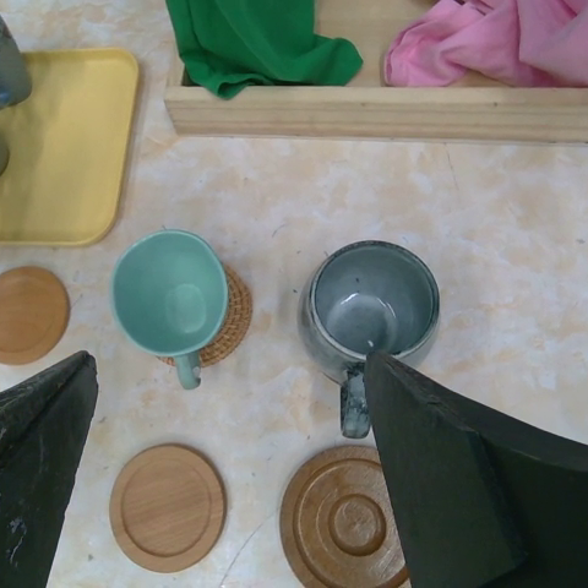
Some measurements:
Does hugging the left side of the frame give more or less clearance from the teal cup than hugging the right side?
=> less
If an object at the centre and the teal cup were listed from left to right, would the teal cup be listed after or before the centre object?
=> before
